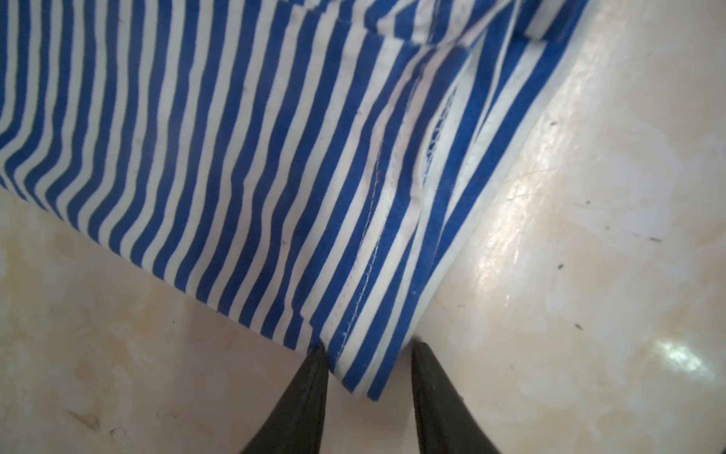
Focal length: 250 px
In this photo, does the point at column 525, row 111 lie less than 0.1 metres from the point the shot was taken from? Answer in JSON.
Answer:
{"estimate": true}
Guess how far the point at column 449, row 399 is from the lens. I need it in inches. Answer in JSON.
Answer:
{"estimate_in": 2.7}
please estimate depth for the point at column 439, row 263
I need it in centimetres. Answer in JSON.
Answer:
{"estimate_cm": 8.8}
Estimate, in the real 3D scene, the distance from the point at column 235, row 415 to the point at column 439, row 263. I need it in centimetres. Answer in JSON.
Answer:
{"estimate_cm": 11.5}
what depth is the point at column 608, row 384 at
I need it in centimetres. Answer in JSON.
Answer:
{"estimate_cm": 8.8}
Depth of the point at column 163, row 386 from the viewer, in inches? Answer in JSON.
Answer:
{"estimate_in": 4.8}
